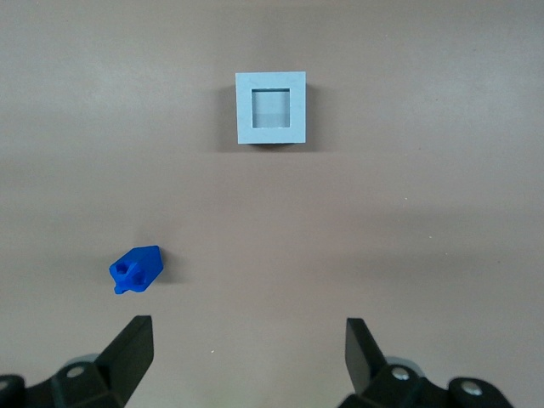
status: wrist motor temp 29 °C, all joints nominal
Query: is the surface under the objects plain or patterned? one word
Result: Plain
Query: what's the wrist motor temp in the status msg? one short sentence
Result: The wrist motor temp is 29 °C.
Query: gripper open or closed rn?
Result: Open, fingers wide apart
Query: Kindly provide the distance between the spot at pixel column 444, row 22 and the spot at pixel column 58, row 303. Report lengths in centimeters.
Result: 78.1 centimetres.
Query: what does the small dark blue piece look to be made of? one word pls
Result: Plastic
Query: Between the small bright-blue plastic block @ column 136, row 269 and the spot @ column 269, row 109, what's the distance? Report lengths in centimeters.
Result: 29.9 centimetres.
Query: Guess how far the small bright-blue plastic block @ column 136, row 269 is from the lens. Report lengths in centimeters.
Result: 47.6 centimetres.
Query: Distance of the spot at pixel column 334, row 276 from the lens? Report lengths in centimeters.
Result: 56.0 centimetres.
